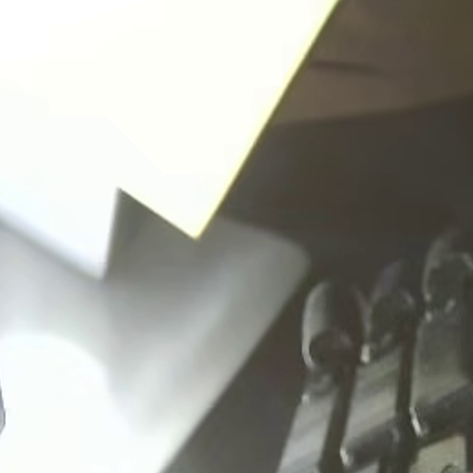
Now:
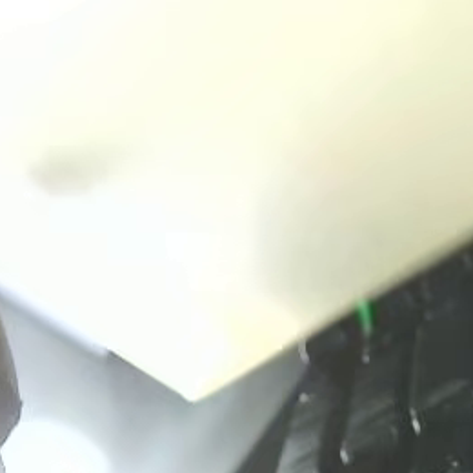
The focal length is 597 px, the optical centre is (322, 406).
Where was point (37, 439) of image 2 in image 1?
[40, 354]
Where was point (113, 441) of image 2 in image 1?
[111, 356]
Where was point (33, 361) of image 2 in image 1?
[34, 281]
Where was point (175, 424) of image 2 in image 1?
[168, 341]
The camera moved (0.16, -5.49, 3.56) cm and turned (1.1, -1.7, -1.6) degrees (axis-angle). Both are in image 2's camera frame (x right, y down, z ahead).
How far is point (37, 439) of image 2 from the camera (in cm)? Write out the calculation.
Match in image 1: (40, 354)
Lens distortion: small
Without the rotation = (40, 354) rotated by (-1.1, 1.7, 1.6) degrees = (63, 359)
Disparity in y = 359 − 439 = -80 px
Pixels from centre = 359 − 406 = -47 px
Depth = (focal length × move down − pixels from centre × move ahead) ÷ disparity = (597 × (-5.49) − (-47) × 3.56) ÷ (-80) = (-3277.53 − (-167.32)) ÷ (-80) = -3110.21 ÷ (-80) = 38.9 cm
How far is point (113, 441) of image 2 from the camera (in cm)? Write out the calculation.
Match in image 1: (111, 356)
Lens distortion: small
Without the rotation = (111, 356) rotated by (-1.1, 1.7, 1.6) degrees = (132, 362)
Disparity in y = 362 − 441 = -79 px
Pixels from centre = 362 − 406 = -44 px
Depth = (focal length × move down − pixels from centre × move ahead) ÷ disparity = (597 × (-5.49) − (-44) × 3.56) ÷ (-79) = (-3277.53 − (-156.64)) ÷ (-79) = -3120.89 ÷ (-79) = 39.5 cm
